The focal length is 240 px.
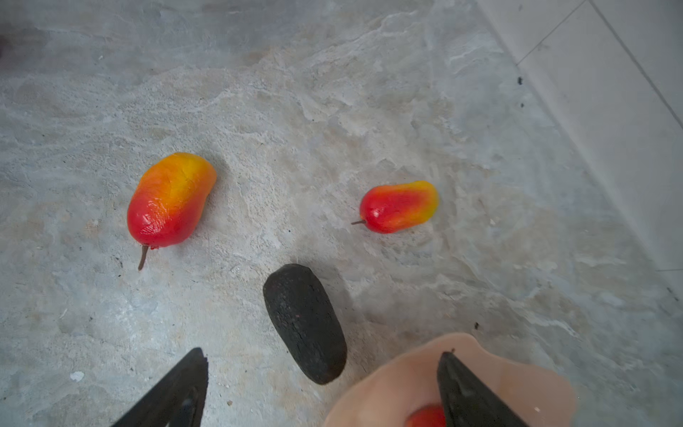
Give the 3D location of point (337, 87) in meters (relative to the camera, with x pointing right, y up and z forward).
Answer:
(0.005, 0.146, 0.277)

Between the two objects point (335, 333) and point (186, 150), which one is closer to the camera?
point (335, 333)

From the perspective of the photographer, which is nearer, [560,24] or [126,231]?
[126,231]

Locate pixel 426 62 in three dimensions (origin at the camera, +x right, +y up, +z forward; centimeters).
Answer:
(12.0, 19.1, 30.6)

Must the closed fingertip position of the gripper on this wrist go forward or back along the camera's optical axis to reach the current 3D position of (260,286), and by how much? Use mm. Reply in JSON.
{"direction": "forward", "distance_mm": 127}

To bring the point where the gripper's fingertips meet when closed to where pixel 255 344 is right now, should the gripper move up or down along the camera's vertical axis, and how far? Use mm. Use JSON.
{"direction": "down", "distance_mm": 50}

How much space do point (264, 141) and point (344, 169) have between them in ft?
0.291

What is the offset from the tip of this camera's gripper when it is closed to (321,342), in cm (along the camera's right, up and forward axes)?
(-0.7, -3.3, 8.5)

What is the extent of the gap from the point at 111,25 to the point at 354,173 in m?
0.291

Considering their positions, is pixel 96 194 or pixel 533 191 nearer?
pixel 96 194

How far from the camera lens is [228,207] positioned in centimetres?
23.0

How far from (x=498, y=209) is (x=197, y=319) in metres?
0.331

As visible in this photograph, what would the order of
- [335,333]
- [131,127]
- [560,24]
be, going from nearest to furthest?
[335,333] < [131,127] < [560,24]

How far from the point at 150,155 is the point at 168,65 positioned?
96 mm

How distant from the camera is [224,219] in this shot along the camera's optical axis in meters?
0.228

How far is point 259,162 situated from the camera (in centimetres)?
24.4

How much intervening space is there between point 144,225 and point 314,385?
185 mm

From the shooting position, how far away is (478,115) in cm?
30.3

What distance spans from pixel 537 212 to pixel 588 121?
0.134m

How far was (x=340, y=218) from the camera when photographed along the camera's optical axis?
246mm

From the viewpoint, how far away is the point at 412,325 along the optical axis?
9.28 inches

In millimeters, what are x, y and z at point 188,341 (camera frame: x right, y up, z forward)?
(-122, -94, 204)

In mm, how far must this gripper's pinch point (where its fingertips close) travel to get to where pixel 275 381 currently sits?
146

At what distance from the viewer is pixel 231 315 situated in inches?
8.37

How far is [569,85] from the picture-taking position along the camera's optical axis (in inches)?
11.93

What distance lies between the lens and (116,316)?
199 mm

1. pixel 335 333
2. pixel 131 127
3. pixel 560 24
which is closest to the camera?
pixel 335 333
